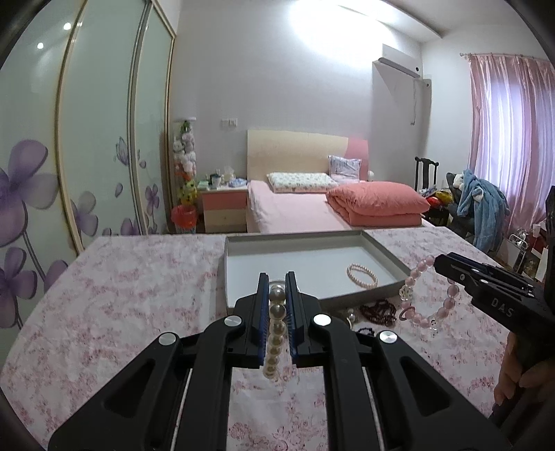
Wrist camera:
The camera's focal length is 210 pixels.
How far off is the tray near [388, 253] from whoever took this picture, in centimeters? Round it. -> about 40 centimeters
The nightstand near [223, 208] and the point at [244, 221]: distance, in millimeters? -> about 244 millimeters
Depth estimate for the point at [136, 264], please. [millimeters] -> about 368 millimeters
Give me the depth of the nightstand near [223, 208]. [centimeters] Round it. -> about 206 centimeters
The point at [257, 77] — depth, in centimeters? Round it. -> about 192 centimeters
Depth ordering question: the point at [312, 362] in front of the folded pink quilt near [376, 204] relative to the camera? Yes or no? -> yes
